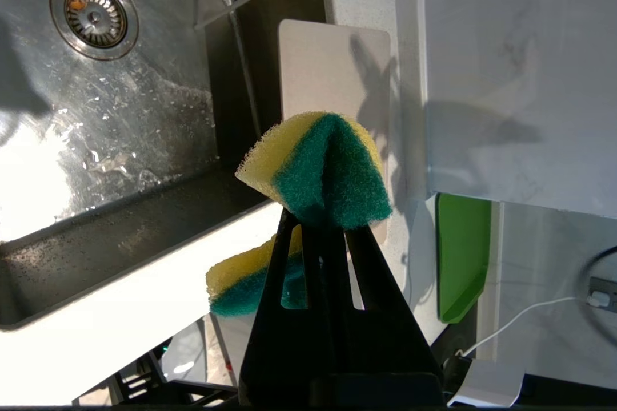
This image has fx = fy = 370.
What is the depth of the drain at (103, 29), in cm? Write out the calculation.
True size ≈ 10.6 cm
Edge pixels: (58, 29), (137, 29)
Size in pixels = 137 - 58 = 79 px
Depth = focal length × true size / size in pixels = 370 × 10.6 / 79 = 49.6 cm
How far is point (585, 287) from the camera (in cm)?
97.2
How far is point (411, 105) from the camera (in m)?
0.652
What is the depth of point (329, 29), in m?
0.508
